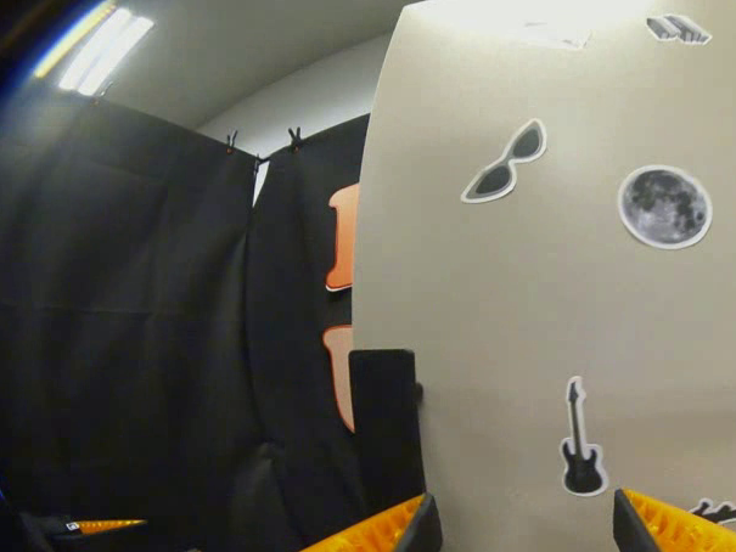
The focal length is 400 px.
1. How much distance separates the camera from point (247, 125) (m)?
1.90 m
2. How much distance separates the camera from point (320, 456) (m)?
0.82 m
3. How much distance separates the camera from point (262, 270) (m)?
0.99 m
